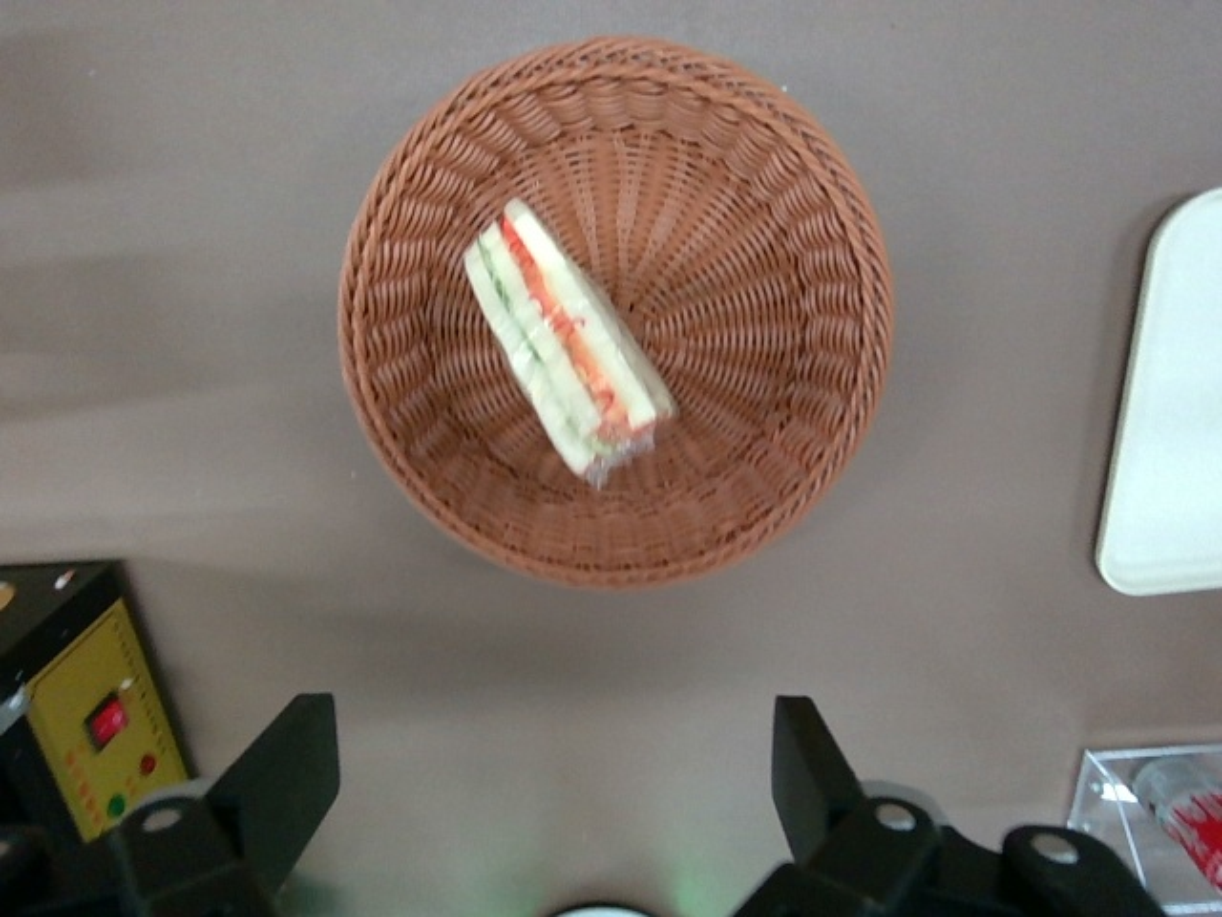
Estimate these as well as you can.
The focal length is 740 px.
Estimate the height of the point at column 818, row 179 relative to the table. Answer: About 5.8 cm.
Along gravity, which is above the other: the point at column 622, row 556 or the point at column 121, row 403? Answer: The point at column 622, row 556.
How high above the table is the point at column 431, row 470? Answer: About 4.2 cm.
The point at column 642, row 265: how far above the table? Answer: About 2.2 cm.
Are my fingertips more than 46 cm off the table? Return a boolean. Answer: False.
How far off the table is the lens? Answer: About 44.1 cm.
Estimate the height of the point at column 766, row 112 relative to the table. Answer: About 5.9 cm.
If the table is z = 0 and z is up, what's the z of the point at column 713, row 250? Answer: About 1.6 cm.
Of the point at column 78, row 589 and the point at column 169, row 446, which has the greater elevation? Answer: The point at column 78, row 589.
